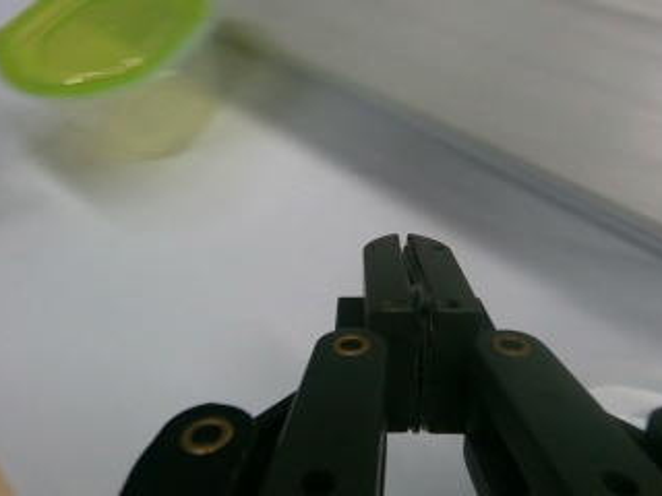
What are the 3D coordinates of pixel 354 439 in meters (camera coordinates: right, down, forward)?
(0.003, 0.022, 0.052)

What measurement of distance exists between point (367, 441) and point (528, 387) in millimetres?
24

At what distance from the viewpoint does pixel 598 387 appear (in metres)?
0.163

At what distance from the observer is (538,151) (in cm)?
20.5

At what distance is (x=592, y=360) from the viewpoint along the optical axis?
6.64 inches

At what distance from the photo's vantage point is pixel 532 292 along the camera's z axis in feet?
0.614

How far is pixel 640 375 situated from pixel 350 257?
12.8 centimetres

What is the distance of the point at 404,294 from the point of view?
0.083 metres

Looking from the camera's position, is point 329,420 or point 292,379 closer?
point 329,420

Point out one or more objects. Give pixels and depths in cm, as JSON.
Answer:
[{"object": "tub", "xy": [114, 71], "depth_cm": 27.1}]

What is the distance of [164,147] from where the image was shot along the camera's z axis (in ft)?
0.884

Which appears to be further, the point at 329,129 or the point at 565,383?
the point at 329,129

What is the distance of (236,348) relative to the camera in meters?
0.199

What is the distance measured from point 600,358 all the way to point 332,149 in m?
0.164

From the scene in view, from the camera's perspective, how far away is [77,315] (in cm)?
22.2

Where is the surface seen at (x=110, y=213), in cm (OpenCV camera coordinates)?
(-11.8, -1.8, 25.1)

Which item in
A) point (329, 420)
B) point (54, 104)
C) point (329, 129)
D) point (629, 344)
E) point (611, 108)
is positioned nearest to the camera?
point (329, 420)

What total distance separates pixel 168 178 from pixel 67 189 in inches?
2.37
